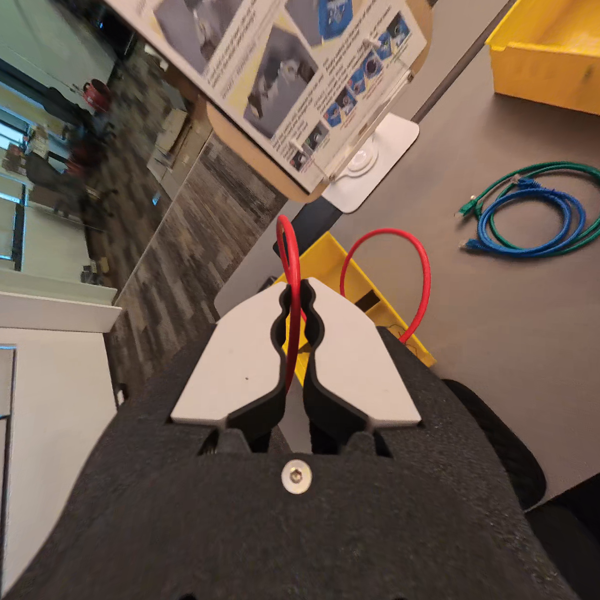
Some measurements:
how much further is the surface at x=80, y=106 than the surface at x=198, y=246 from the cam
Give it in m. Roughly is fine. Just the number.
2.7
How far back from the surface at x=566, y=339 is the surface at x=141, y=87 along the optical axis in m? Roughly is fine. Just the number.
3.6
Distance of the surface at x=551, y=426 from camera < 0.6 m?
yes
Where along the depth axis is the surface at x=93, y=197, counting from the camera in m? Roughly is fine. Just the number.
3.9
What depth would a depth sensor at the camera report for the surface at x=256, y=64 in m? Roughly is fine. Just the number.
0.4
